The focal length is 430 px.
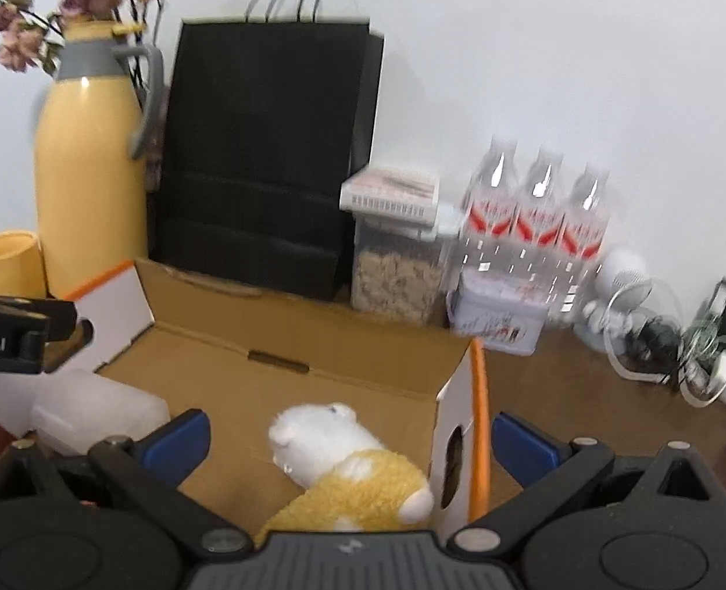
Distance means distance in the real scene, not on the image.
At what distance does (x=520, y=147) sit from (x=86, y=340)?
0.535 metres

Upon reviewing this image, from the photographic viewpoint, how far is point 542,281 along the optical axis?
0.521m

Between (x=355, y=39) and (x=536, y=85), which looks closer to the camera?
(x=355, y=39)

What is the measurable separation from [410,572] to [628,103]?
0.606 metres

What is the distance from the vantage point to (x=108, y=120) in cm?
36.7

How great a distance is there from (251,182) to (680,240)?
1.956 ft

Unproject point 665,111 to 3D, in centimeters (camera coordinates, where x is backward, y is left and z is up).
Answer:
(-44.1, -41.0, 25.2)

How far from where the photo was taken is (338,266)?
0.502 metres

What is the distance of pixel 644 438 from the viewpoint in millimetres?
355

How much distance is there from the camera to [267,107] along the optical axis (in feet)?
1.480

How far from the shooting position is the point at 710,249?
49.2 centimetres

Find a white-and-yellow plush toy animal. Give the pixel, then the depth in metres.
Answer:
[345, 467], 0.221 metres

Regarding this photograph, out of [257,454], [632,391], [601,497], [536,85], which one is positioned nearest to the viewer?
[601,497]

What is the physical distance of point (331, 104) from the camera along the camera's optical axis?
42.9 cm

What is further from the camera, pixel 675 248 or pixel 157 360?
pixel 675 248

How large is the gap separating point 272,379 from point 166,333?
0.124 meters

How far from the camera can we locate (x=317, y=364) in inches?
14.95

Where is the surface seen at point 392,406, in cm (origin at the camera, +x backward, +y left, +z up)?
(-35.8, -2.5, -9.4)
